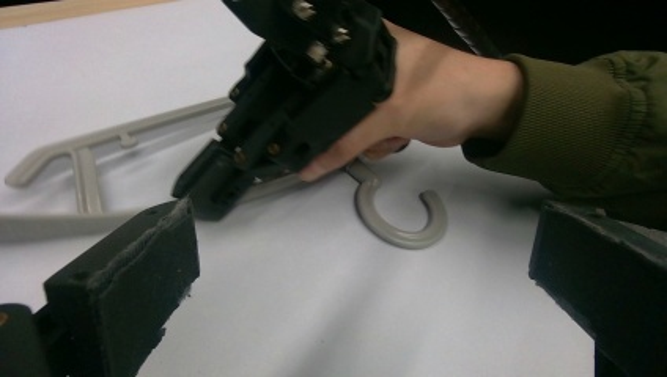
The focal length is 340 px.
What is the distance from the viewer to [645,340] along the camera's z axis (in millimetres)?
62

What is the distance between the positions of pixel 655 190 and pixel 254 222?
0.806 feet

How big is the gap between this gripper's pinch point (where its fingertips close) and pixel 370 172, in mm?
156

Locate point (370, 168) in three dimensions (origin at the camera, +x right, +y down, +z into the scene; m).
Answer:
(0.029, -0.016, 0.273)

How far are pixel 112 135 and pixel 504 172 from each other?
0.854 ft

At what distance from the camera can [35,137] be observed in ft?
0.746

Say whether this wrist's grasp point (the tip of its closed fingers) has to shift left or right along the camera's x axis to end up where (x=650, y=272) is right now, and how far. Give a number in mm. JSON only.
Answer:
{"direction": "right", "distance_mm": 49}

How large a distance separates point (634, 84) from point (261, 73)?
0.215 metres

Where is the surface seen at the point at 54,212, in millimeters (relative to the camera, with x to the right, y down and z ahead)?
(-157, 14, 190)

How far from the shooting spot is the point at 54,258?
175 mm

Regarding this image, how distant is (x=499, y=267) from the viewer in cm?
23.4

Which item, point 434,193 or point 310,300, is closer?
point 310,300

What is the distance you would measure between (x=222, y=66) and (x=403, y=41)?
0.723 ft

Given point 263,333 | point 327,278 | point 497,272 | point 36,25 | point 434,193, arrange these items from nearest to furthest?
point 263,333 < point 327,278 < point 497,272 < point 434,193 < point 36,25

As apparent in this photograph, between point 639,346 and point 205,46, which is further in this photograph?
point 205,46

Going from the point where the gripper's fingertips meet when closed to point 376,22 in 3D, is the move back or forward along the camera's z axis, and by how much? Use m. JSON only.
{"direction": "forward", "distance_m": 0.034}

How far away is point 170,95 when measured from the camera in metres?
0.289

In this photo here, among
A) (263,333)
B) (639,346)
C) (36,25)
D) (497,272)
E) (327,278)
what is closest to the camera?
(639,346)

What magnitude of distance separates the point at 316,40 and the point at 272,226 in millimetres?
118

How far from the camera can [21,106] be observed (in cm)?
24.4

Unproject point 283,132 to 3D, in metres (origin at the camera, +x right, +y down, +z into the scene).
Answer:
(-0.024, -0.027, 0.163)

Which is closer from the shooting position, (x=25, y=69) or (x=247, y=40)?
(x=25, y=69)

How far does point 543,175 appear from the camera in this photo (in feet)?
0.712

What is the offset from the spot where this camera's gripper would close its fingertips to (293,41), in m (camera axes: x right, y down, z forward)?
(-0.027, -0.070, 0.032)

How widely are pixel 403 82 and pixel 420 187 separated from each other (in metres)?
0.114

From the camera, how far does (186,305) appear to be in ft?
0.567

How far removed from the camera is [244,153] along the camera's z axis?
0.177 metres
